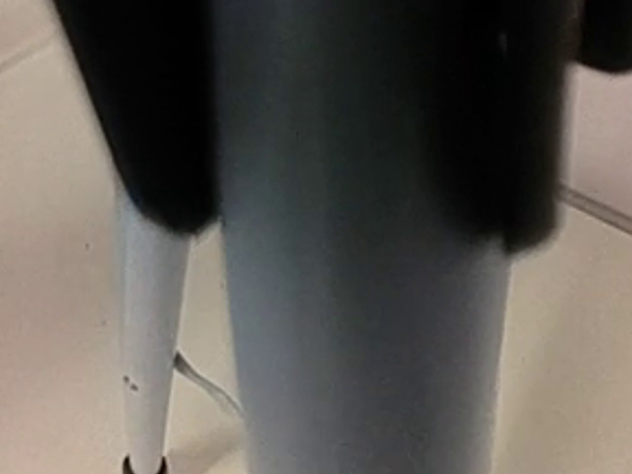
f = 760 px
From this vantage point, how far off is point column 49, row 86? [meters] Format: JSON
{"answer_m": 0.555}
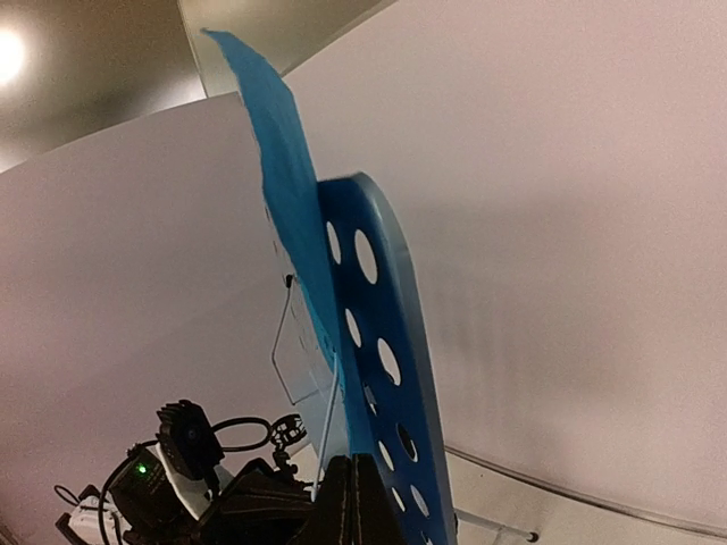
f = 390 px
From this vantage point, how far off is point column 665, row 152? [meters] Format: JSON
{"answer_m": 0.320}
